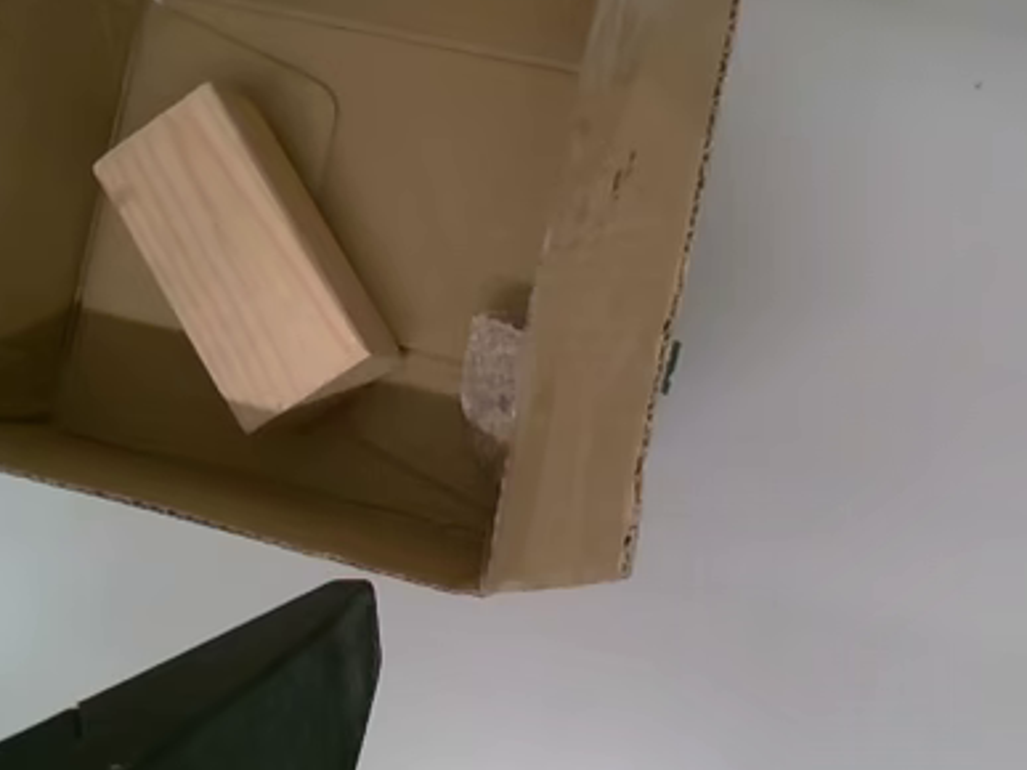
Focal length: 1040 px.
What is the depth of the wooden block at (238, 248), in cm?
41.0
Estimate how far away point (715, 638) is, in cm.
42.0
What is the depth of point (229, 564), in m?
0.446
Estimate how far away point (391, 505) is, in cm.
43.3
